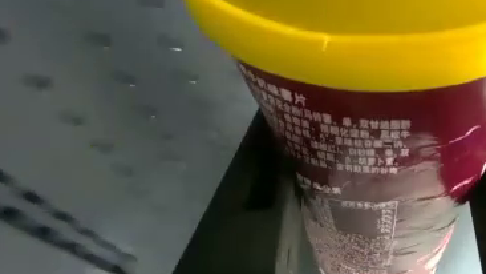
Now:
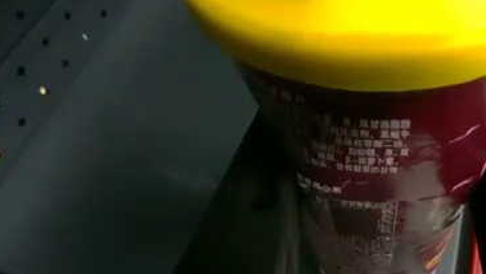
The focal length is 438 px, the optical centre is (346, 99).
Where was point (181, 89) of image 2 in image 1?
hidden
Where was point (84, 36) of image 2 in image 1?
hidden
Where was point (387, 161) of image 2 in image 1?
on the gripper
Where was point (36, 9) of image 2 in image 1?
hidden
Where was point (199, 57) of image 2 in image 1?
hidden
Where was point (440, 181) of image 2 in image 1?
on the gripper
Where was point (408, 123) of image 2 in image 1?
on the gripper
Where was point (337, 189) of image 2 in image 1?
on the gripper
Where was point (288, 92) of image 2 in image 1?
on the gripper
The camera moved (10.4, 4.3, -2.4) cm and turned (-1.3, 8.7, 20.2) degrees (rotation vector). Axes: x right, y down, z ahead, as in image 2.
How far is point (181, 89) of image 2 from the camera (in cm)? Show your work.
Match in image 1: hidden, so can't triangulate
Depth by eye ≈ 31.0 cm
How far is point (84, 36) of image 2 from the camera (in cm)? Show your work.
Match in image 1: hidden, so can't triangulate
Depth by eye ≈ 32.8 cm
